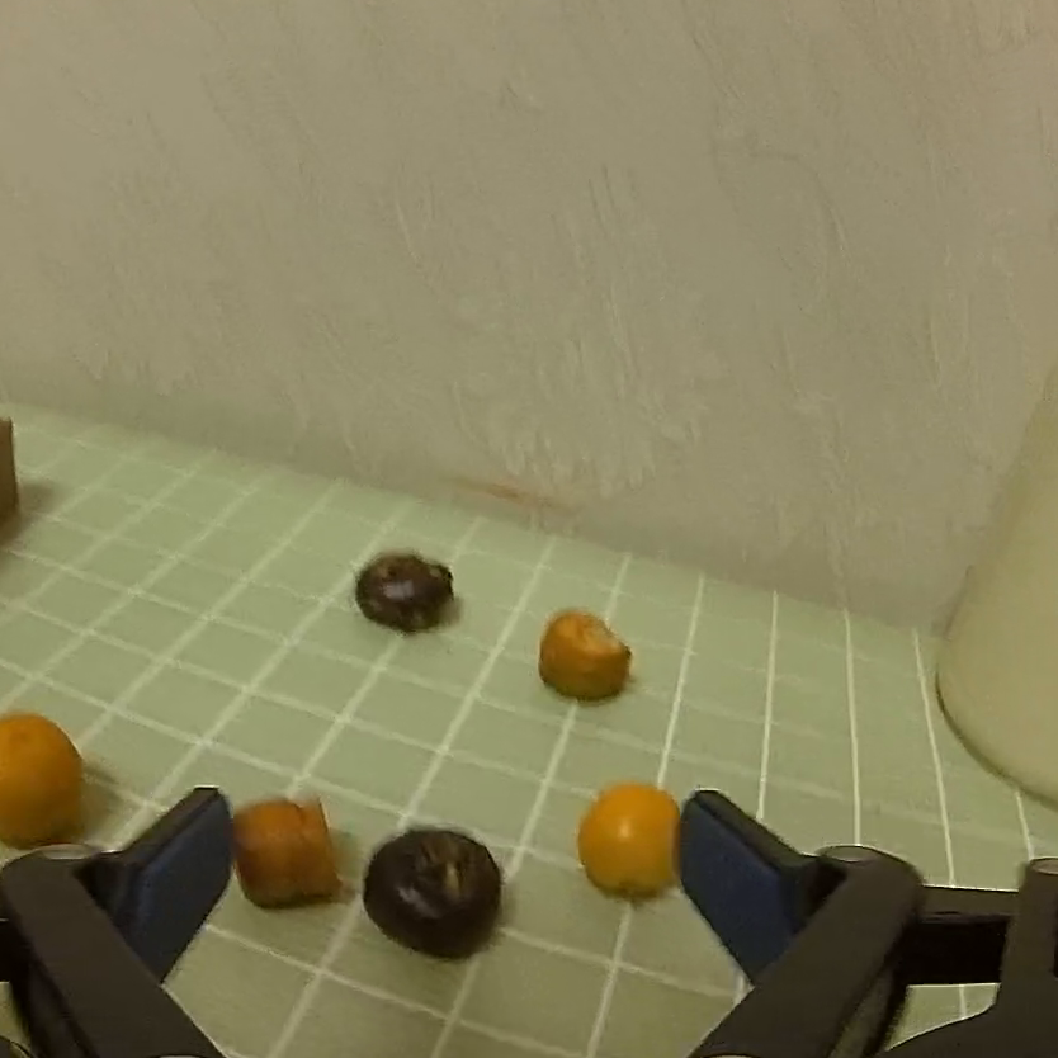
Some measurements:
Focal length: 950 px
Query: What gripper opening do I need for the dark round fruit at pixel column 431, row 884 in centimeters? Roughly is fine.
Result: around 4 centimeters
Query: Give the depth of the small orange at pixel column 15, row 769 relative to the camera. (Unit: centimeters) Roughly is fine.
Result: around 25 centimeters
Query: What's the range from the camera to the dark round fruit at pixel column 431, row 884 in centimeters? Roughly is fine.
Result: around 25 centimeters
